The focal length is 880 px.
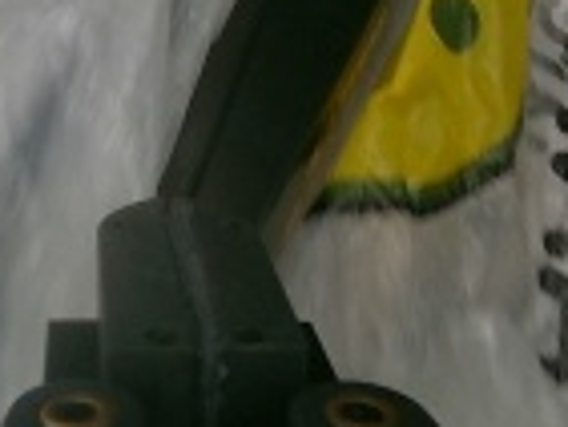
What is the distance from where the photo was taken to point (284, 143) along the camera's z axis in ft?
0.530

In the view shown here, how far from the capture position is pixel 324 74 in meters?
0.167

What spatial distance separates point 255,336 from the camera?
82 millimetres

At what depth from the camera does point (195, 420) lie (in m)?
0.080

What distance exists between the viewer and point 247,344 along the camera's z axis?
0.261 ft

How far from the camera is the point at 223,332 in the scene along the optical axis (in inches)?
3.17
